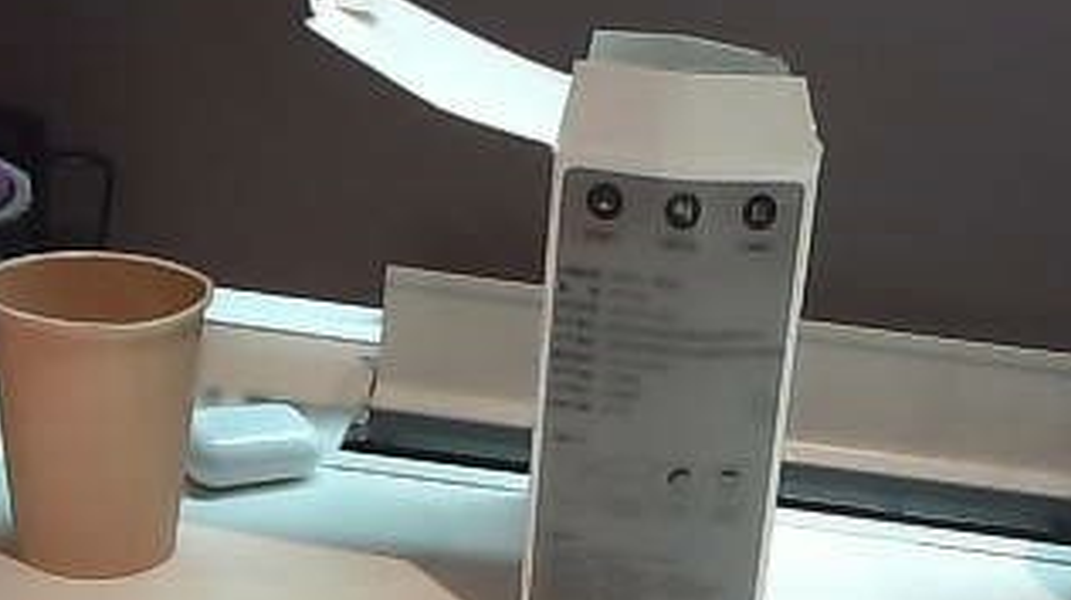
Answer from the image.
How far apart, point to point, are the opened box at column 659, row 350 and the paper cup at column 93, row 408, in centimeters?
18.0 centimeters
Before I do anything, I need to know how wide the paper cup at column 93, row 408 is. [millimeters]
58 millimeters
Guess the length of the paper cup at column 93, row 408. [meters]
0.111 meters
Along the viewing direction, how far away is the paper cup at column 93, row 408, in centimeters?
48.6 centimeters
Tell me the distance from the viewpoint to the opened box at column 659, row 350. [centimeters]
46.6 centimeters
